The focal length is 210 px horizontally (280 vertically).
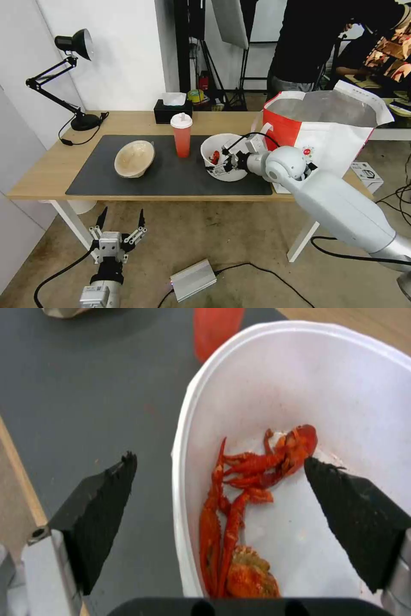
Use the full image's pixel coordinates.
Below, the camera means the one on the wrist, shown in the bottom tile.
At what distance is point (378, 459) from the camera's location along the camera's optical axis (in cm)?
20.2

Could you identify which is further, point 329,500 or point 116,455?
point 116,455

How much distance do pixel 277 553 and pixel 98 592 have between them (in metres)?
0.15

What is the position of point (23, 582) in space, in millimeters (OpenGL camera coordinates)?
(-54, -27, -62)

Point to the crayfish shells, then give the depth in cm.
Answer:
(234, 519), 17.4 cm

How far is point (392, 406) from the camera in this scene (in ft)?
0.61

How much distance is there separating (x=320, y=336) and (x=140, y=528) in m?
0.21

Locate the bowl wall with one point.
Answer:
(182,448)

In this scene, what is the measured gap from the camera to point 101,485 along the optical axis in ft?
0.29

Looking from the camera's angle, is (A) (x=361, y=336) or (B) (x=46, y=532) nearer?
(B) (x=46, y=532)

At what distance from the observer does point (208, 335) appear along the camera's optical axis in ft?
0.83

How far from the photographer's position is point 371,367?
0.18 meters

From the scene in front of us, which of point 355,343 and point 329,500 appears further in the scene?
point 355,343

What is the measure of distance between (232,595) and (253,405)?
5.20 inches

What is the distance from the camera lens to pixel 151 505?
7.83 inches

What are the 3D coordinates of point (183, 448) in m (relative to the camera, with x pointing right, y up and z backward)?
(-0.012, 0.005, -0.115)

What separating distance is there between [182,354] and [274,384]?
0.14 metres

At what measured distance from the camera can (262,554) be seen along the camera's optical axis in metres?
0.18

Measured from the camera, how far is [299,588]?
176mm
